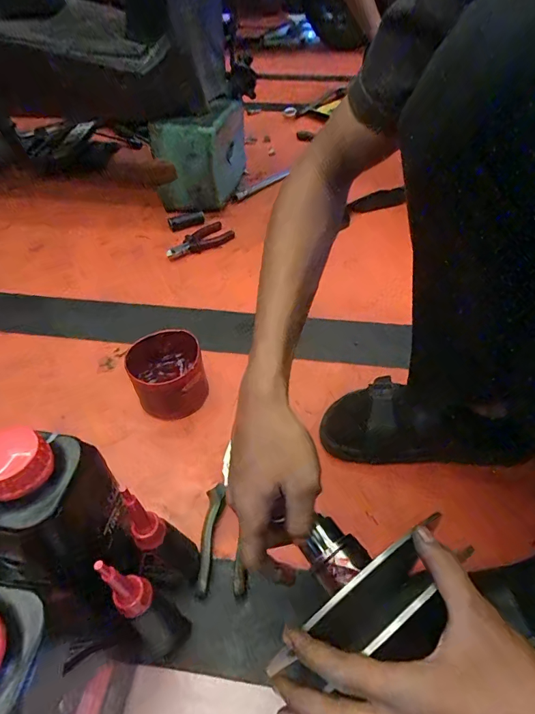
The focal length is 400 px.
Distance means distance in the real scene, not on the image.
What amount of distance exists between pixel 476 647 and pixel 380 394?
1.056 feet

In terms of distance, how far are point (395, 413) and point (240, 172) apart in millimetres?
844

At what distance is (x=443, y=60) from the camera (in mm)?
323

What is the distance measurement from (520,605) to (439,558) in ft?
0.651

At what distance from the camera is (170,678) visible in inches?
14.25

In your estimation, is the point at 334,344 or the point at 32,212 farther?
the point at 32,212

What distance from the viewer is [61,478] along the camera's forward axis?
0.924 feet

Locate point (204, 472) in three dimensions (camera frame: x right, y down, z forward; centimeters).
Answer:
(-8.0, 14.7, 50.7)

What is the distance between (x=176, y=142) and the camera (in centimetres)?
83.3

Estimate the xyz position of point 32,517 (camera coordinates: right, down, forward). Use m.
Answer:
(-0.158, 0.108, 0.268)

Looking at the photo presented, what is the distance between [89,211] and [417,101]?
0.815 m

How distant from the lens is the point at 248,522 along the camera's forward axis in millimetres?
281

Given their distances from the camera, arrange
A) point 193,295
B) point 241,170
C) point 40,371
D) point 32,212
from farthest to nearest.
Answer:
point 241,170 > point 32,212 > point 193,295 > point 40,371

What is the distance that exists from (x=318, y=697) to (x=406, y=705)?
53 millimetres

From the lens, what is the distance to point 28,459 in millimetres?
259

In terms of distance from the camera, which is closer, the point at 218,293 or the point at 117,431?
the point at 117,431

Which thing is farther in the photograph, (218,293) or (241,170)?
(241,170)

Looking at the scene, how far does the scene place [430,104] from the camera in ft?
1.130

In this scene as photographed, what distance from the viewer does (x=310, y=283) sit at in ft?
1.169

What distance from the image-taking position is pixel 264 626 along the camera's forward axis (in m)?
0.389

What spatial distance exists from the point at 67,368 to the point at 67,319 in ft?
0.478

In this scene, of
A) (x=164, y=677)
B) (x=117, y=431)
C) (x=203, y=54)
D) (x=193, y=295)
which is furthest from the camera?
(x=203, y=54)

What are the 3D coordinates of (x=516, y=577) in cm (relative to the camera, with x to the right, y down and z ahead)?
(24.2, 21.4, 38.7)
